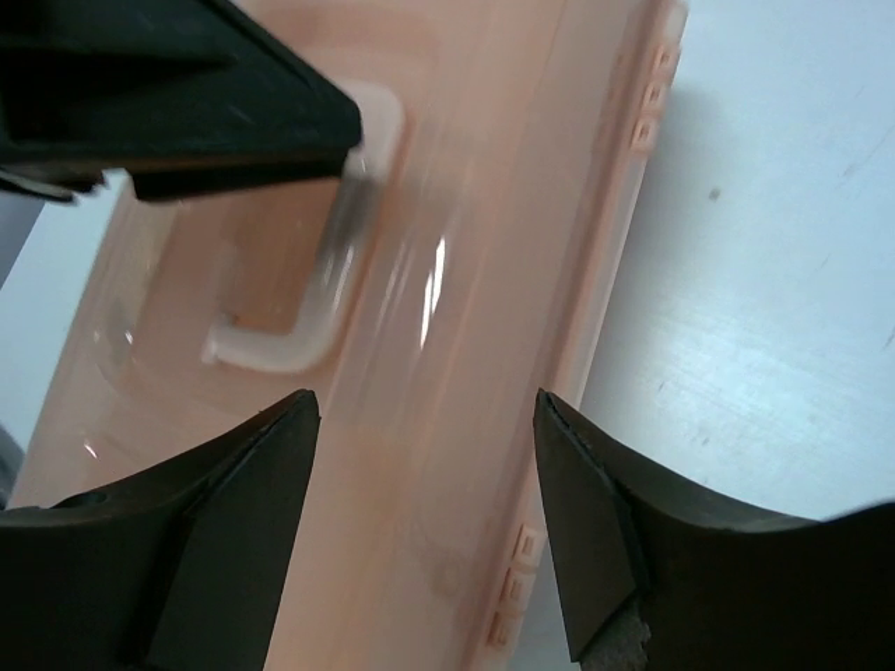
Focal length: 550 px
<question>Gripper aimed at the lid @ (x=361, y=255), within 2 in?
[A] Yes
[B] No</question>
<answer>A</answer>
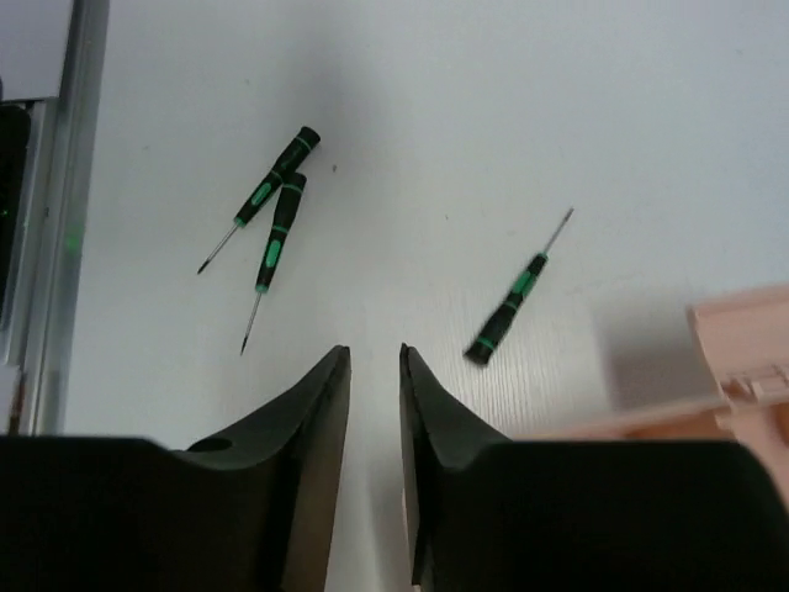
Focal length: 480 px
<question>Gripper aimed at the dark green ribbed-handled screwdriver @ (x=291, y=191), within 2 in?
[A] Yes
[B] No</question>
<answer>B</answer>
